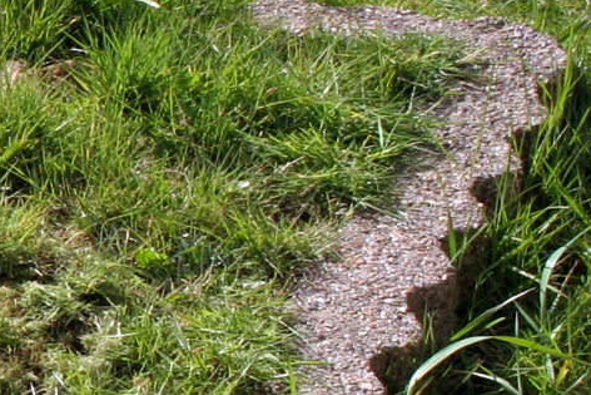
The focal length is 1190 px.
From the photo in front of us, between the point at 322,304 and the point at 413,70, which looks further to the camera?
the point at 413,70

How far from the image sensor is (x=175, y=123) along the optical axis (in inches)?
137

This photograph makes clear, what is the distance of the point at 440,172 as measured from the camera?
11.3ft

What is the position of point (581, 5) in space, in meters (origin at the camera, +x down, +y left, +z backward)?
(-0.76, -1.13, -4.83)

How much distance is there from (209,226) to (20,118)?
0.64m

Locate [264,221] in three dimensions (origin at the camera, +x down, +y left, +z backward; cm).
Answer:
(6, 8, -321)

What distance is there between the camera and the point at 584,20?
429 cm

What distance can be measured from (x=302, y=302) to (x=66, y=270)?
604mm

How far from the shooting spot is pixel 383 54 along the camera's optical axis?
3819 mm

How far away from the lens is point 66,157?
3324 mm

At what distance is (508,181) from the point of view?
3470 millimetres

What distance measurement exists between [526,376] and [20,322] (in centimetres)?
133

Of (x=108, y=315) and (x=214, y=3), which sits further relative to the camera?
(x=214, y=3)

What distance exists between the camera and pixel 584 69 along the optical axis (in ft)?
13.0

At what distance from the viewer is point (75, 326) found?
2913 millimetres

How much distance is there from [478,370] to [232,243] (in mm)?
738

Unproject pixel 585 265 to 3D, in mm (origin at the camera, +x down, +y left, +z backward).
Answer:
(195, -831, -3494)

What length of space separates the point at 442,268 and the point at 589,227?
58cm

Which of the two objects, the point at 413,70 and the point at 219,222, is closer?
the point at 219,222

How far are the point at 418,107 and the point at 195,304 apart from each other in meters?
1.13

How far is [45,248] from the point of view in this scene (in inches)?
120
